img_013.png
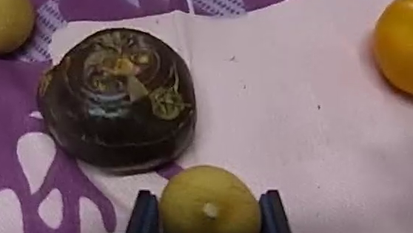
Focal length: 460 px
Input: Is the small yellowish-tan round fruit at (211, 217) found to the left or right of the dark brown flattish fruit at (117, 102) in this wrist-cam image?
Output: right
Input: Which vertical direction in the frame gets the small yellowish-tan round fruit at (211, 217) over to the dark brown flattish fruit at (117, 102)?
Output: up
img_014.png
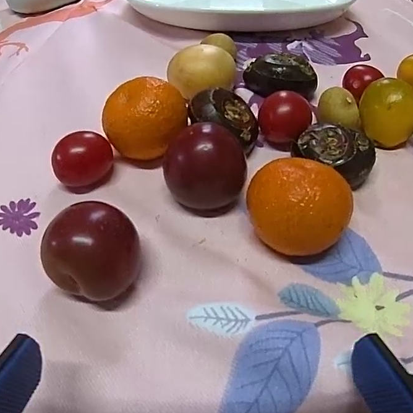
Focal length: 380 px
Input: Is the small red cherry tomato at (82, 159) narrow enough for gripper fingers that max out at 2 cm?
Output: no
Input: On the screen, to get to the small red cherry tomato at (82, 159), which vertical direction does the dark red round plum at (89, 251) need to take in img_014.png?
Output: up
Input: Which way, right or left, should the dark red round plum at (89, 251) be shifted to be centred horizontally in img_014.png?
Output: right
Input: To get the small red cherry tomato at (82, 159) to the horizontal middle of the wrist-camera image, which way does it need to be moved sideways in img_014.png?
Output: right
